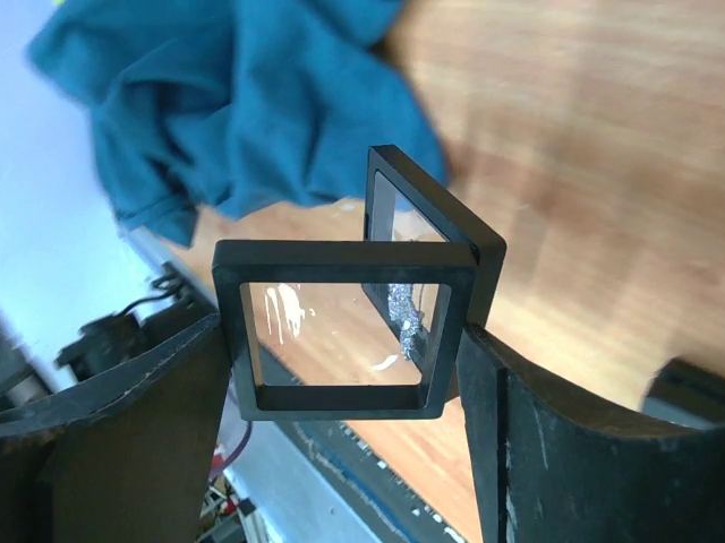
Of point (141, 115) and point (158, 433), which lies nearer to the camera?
point (158, 433)
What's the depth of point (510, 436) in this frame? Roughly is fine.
9cm
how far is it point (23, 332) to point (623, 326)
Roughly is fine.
86cm
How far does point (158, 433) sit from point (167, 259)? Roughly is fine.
58cm
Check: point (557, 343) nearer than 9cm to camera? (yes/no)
no
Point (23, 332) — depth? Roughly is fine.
76cm
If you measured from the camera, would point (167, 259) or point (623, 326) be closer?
point (623, 326)
